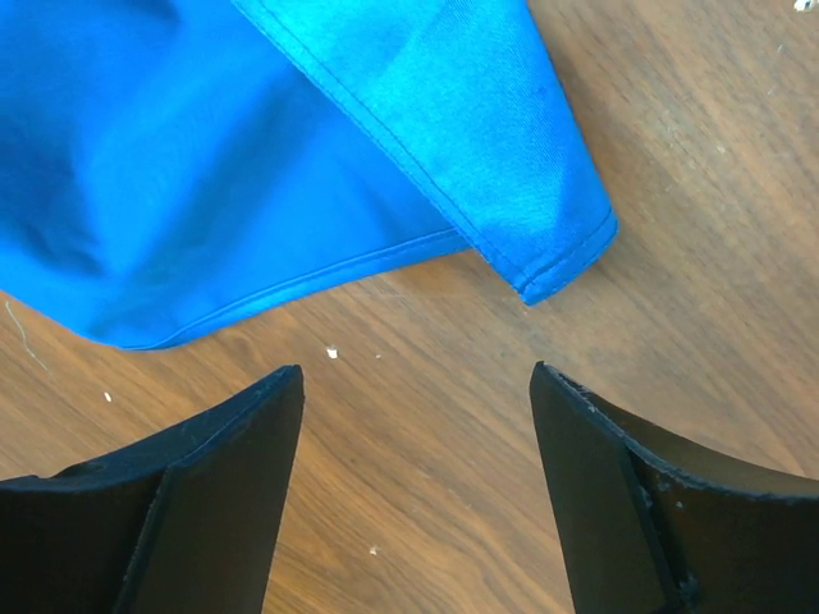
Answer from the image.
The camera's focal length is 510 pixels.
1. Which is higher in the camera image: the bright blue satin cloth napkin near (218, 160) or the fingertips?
The bright blue satin cloth napkin near (218, 160).
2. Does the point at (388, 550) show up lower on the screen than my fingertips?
Yes.
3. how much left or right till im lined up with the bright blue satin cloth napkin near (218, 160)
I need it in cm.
Left by 6.7 centimeters.
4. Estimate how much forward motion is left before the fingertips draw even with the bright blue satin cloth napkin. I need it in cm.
6.6 centimeters.
